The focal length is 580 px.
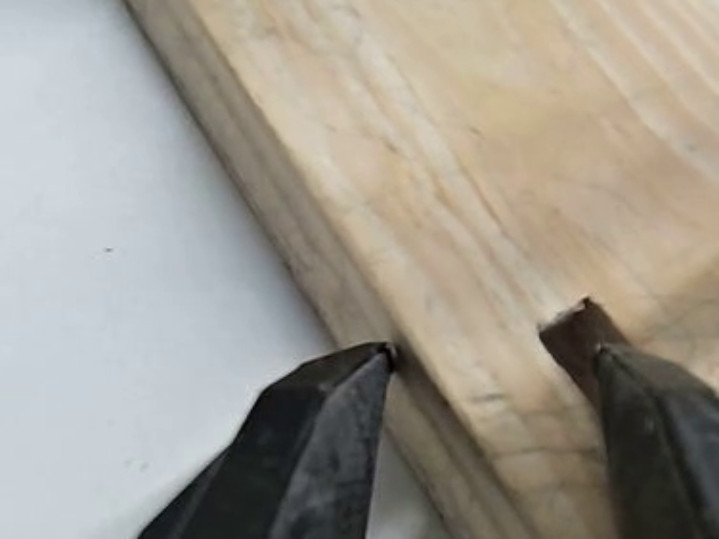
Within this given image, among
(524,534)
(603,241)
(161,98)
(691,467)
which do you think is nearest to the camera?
(691,467)

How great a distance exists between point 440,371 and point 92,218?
0.083m

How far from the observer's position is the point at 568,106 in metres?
0.133

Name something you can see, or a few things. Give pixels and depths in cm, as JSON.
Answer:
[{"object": "seat board", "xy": [479, 167], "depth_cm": 11.8}]

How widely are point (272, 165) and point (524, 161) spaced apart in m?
0.051

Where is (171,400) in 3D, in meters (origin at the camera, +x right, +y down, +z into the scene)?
(-0.034, 0.024, 0.115)

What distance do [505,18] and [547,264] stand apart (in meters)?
0.075

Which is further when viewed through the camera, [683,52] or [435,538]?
[683,52]

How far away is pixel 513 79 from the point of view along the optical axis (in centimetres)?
13.5

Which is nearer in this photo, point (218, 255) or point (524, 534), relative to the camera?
point (524, 534)

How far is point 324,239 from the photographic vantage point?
0.355 ft

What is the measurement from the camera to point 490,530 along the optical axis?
8.7 centimetres

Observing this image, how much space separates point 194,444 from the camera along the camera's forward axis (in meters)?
0.111

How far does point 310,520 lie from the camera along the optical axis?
66mm

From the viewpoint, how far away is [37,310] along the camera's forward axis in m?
0.121

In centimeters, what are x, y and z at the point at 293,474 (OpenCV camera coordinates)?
(-0.7, 2.2, 6.4)

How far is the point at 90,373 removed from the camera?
11.5 centimetres

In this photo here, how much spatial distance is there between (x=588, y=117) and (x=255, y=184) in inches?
3.06
